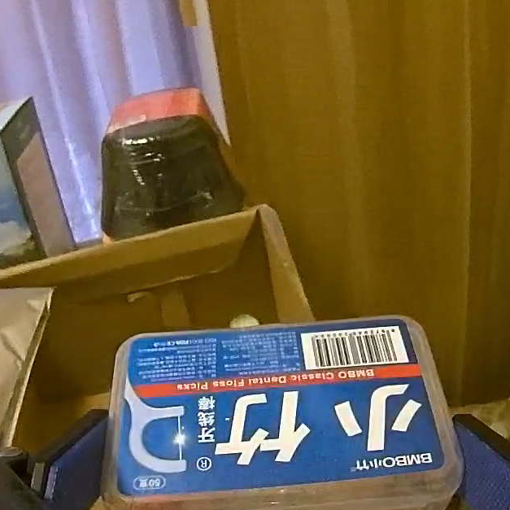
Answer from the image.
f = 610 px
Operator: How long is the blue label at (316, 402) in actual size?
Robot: ~68 mm.
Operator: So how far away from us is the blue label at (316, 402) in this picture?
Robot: ~129 mm.
